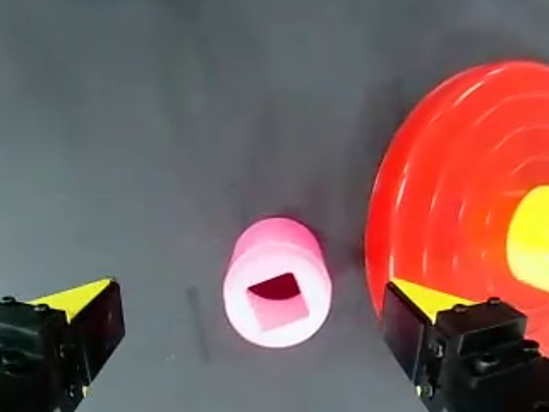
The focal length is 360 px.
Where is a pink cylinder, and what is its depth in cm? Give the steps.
Location: (275, 316)
Endpoints: (223, 283), (330, 283)
Apparent span = 330 - 223 = 107 px
Actual span: about 3.4 cm
Distance from the camera = focal length * actual span / apparent span = 360 * 3.4 / 107 = 11.4 cm
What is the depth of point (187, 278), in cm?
16.5
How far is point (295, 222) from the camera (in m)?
0.158
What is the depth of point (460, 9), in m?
0.160
